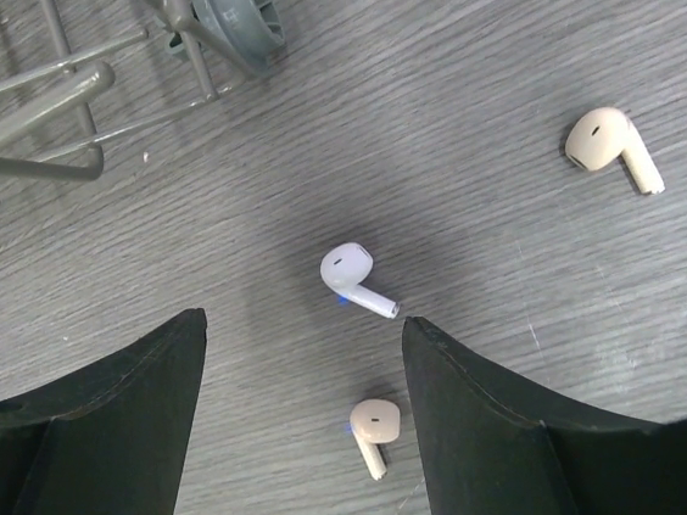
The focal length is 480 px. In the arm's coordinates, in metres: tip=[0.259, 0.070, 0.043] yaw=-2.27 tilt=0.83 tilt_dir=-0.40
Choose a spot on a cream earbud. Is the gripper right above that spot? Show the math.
Cream earbud: pixel (375, 418)
Spot straight below the gripper: (328, 313)
Gap right in the image ≈ 0.021 m
Gap up in the image ≈ -0.034 m
Image right, in the arm's axes = (cos(yaw), sin(yaw)) = (cos(-2.27), sin(-2.27)) = (-0.644, -0.765)
Image up, in the arm's axes = (-sin(yaw), cos(yaw)) = (0.765, -0.644)
Move = gap right × image right + gap up × image up = 0.021 × (-0.644, -0.765) + (-0.034) × (0.765, -0.644) = (-0.040, 0.006) m
Goal = tip + move = (0.259, 0.070) + (-0.040, 0.006) = (0.219, 0.076) m
Length of the move = √((-0.040)² + 0.006²) = 0.040 m
Lined up (within 0.02 m)? 0.040 ≥ 0.02, so no
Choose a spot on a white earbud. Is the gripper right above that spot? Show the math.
White earbud: pixel (348, 263)
Spot straight below the gripper: (328, 313)
Gap right in the image ≈ 0.011 m
Gap up in the image ≈ 0.020 m
Image right, in the arm's axes = (cos(yaw), sin(yaw)) = (cos(-2.27), sin(-2.27)) = (-0.644, -0.765)
Image up, in the arm's axes = (-sin(yaw), cos(yaw)) = (0.765, -0.644)
Move = gap right × image right + gap up × image up = 0.011 × (-0.644, -0.765) + 0.020 × (0.765, -0.644) = (0.008, -0.021) m
Goal = tip + move = (0.259, 0.070) + (0.008, -0.021) = (0.267, 0.049) m
Length of the move = √(0.008² + (-0.021)²) = 0.022 m
Lined up (within 0.02 m)? 0.022 ≥ 0.02, so no
